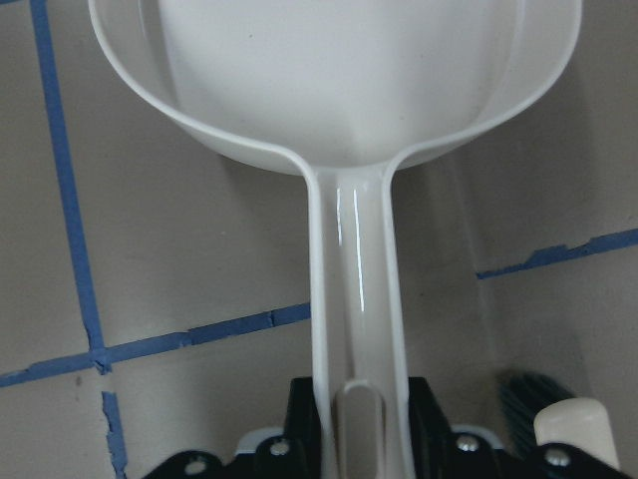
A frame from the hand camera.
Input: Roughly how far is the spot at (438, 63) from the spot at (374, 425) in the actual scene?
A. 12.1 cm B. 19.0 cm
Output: B
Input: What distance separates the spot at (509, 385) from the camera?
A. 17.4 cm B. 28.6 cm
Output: B
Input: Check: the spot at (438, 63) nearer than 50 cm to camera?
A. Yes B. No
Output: A
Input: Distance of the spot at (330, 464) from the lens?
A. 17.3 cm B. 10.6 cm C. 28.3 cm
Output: B
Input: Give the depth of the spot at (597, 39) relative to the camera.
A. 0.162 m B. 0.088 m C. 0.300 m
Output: C
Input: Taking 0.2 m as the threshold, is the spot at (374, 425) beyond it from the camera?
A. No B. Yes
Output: A
